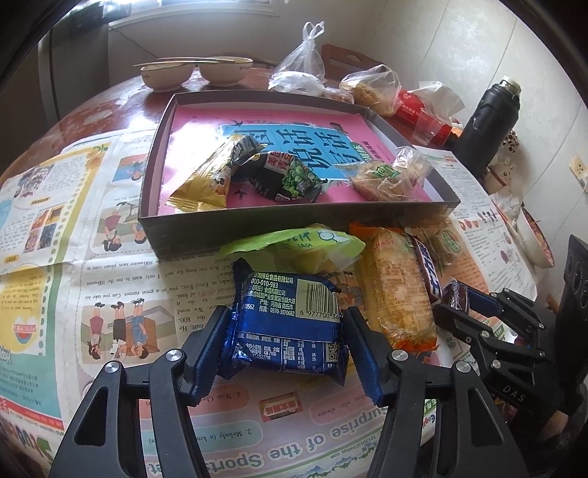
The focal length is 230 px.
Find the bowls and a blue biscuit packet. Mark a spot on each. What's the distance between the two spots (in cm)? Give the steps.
Bowls: pixel (164, 78), depth ≈ 27.7 cm
Blue biscuit packet: pixel (284, 324), depth ≈ 10.5 cm
Offset across the image ≈ 42.1 cm
Depth offset = 27.7 - 10.5 = 17.2 cm
Total distance = √(offset across the image² + depth offset²) = √(42.1² + 17.2²) = 45.5 cm
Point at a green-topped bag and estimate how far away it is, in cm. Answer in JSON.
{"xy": [294, 242], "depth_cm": 12.8}
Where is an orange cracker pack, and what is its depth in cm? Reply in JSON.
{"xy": [395, 290], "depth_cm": 13.5}
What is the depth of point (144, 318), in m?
0.109
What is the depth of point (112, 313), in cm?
10.4
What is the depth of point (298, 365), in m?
0.095
